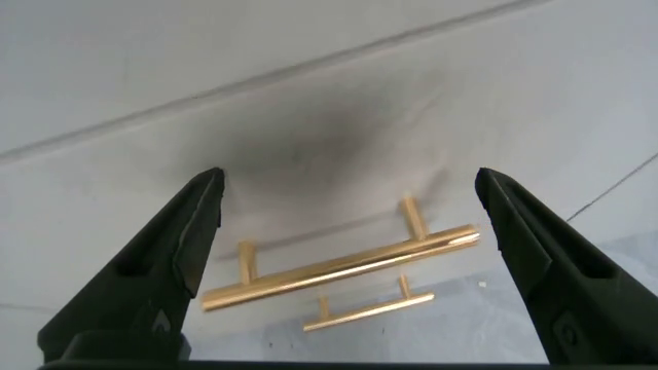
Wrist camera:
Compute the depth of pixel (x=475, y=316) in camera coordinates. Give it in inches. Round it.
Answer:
22 in.
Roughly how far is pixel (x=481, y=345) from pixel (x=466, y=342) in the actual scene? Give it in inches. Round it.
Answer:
1 in.
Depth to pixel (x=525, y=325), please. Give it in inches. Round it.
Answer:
21 in.
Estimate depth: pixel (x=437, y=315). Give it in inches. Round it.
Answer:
22 in.
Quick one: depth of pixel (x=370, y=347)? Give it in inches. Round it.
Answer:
22 in.
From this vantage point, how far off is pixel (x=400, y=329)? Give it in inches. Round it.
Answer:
22 in.
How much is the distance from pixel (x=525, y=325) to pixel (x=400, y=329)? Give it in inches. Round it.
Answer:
8 in.
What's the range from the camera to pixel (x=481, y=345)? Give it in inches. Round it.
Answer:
21 in.
